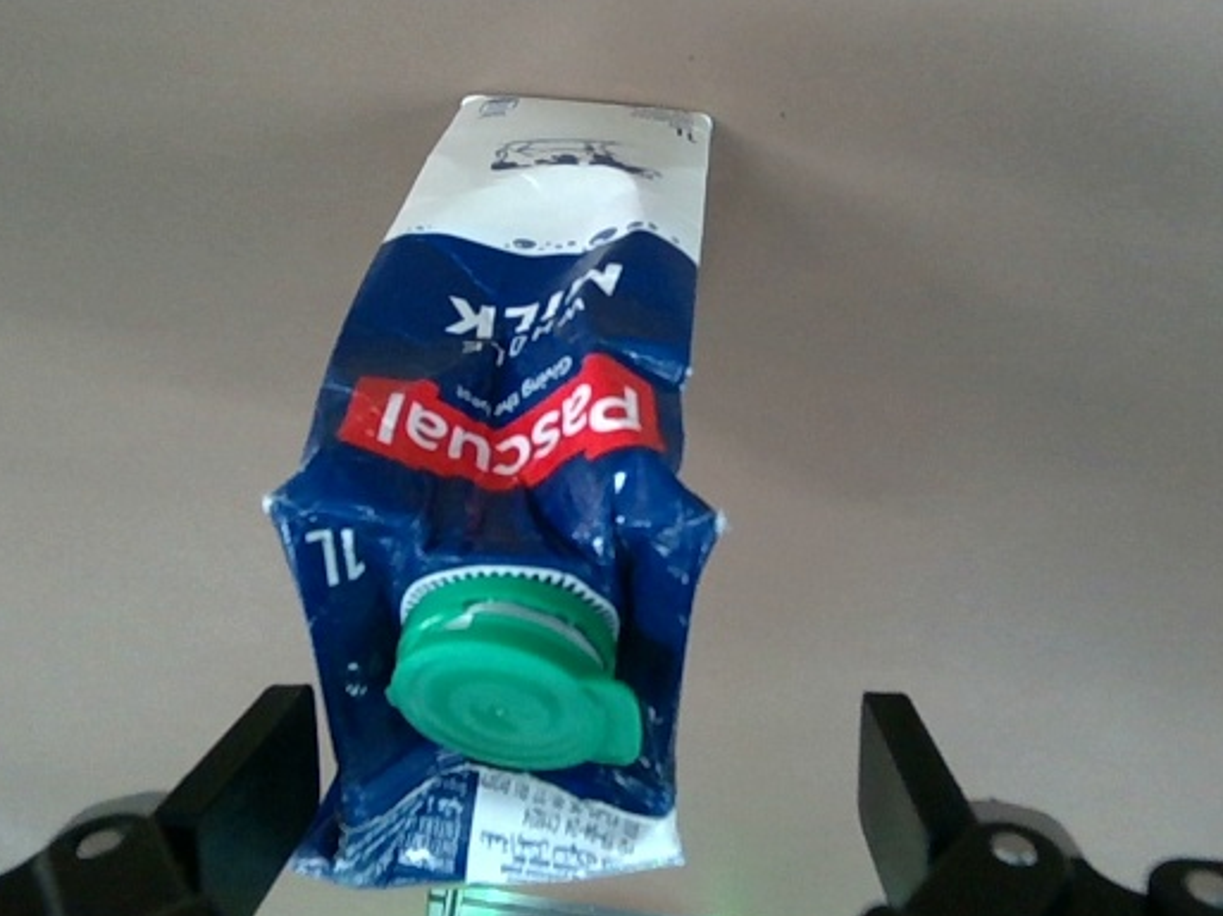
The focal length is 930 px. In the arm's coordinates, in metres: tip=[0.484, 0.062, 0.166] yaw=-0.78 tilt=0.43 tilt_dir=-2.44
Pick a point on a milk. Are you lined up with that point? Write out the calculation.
Milk: pixel (516, 425)
Going straight down, the gripper lands at: (598, 714)
Offset right in the image ≈ -0.012 m
Offset up in the image ≈ 0.055 m
Image right, in the arm's axes = (cos(yaw), sin(yaw)) = (cos(-0.78), sin(-0.78)) = (0.711, -0.703)
Image up, in the arm's axes = (-sin(yaw), cos(yaw)) = (0.703, 0.711)
Move = offset right × image right + offset up × image up = -0.012 × (0.711, -0.703) + 0.055 × (0.703, 0.711) = (0.030, 0.048) m
Target = tip + move = (0.484, 0.062) + (0.030, 0.048) = (0.514, 0.110) m
Distance to move = √(0.030² + 0.048²) = 0.057 m
Lined up (within 0.02 m)? 0.057 ≥ 0.02, so no
